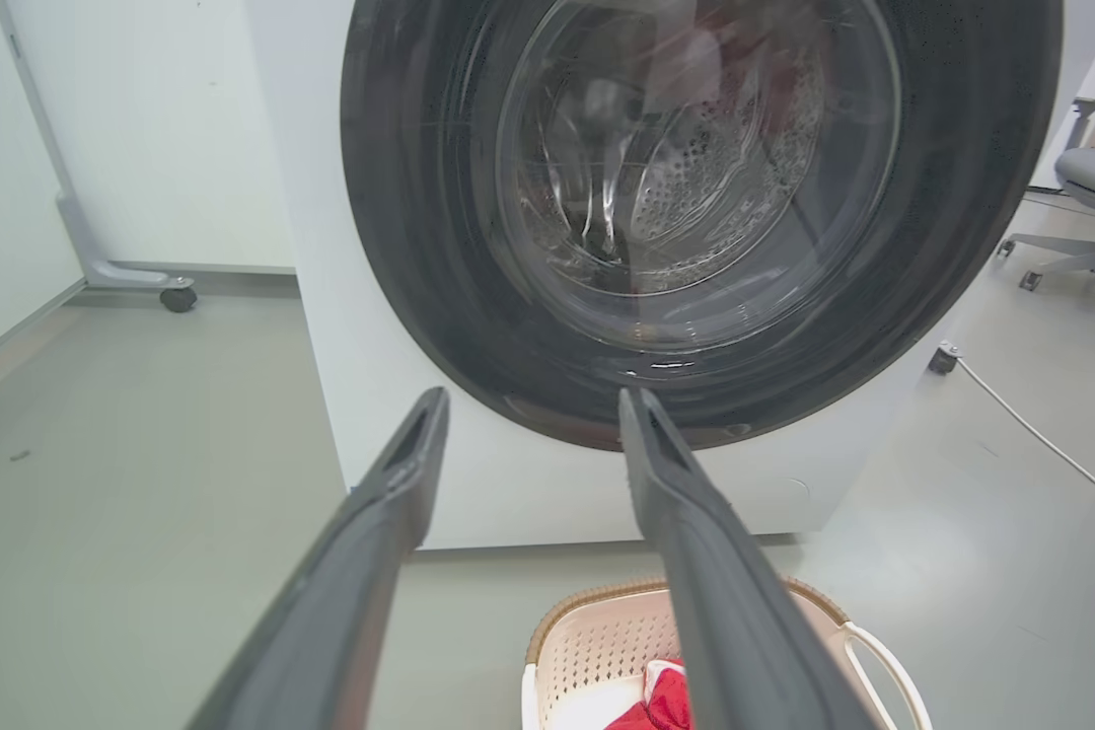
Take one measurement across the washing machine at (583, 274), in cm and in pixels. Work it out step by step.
Actual size ≈ 56.0 cm
Edge pixels: (298, 274), (974, 274)
Size in the image = 974 − 298 = 676 px
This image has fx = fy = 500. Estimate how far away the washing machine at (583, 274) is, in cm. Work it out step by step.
Distance = focal length × actual size ÷ size in the image = 500 × 56.0 ÷ 676 = 41.4 cm
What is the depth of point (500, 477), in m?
0.551
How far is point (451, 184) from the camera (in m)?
0.348
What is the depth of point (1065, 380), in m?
1.259
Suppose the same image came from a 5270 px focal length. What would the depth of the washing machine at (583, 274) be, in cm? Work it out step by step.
Distance = focal length × actual size ÷ size in the image = 5270 × 56.0 ÷ 676 = 436.6 cm
